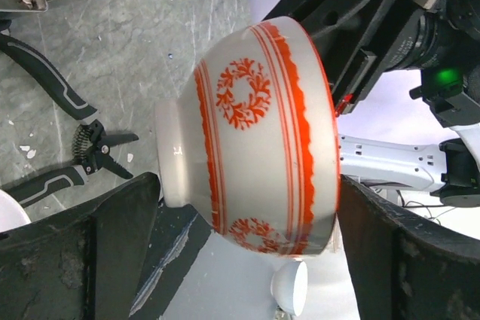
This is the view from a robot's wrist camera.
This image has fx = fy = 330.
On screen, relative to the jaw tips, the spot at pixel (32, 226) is lower.
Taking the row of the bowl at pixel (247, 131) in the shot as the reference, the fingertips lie below it.
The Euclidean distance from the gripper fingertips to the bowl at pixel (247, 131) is 1.7 in.
